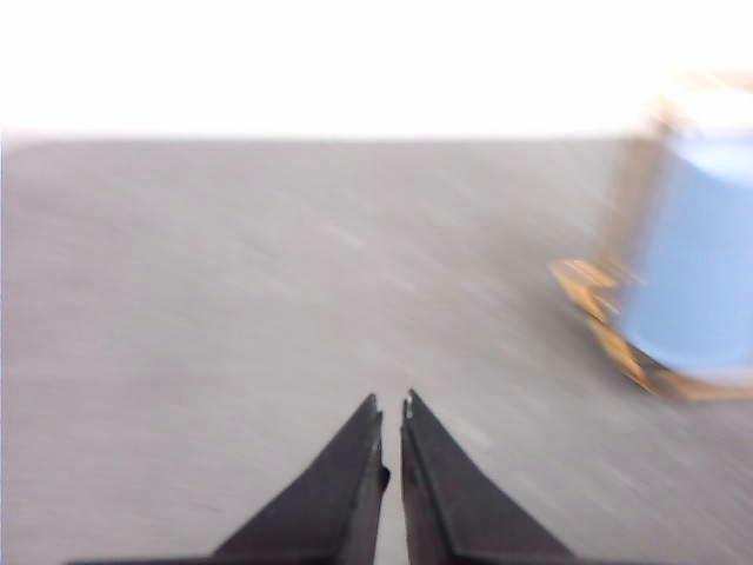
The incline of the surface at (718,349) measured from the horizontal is 72°.
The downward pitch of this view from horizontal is 35°.
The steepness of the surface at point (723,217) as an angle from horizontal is 87°.
